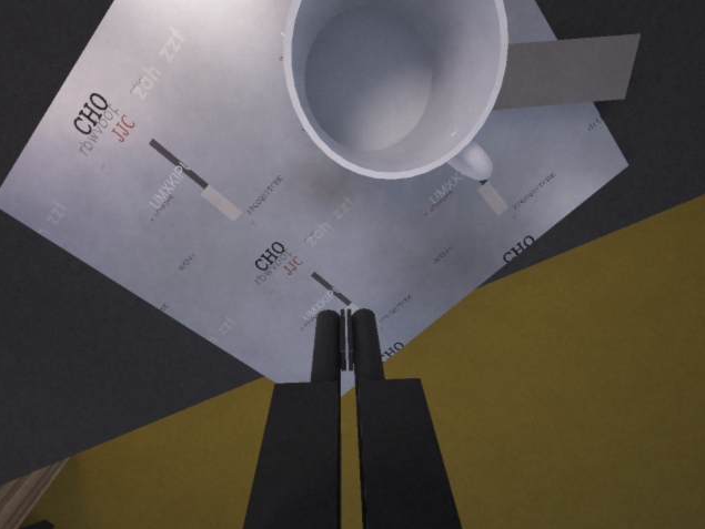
**Depth estimate for the mug at <396, 80>, please. Answer in meters.**
About 0.221 meters

**What's the distance to the block at <567, 71> from the camera position, in meters?**
About 0.207 meters

**Compute the norm of the vector from pixel <546, 415> to the block at <567, 71>. Answer in meters.**
About 1.744 meters

